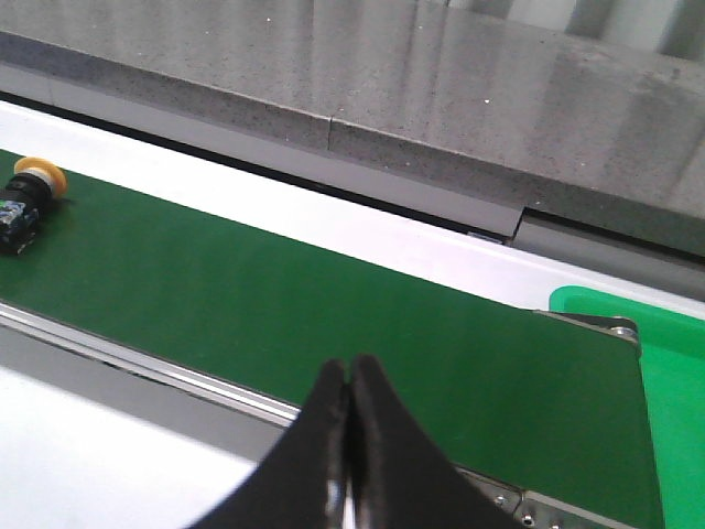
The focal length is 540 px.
[INFO] the spot at pixel <476, 183> depth estimate: 56 centimetres
[INFO] nearer the camera, the spot at pixel <461, 380> or the spot at pixel <372, 447>: The spot at pixel <372, 447>
[INFO] farther from camera (the spot at pixel <41, 136> vs the spot at pixel <32, 238>): The spot at pixel <41, 136>
[INFO] sensor-to-spot at pixel <361, 304> distance: 39 centimetres
[INFO] the spot at pixel <95, 429> z-depth: 36 centimetres
[INFO] range the spot at pixel <32, 238> to the spot at pixel <372, 447>: 40 centimetres
[INFO] distance between the spot at pixel <95, 429> and the spot at pixel <461, 380>: 24 centimetres
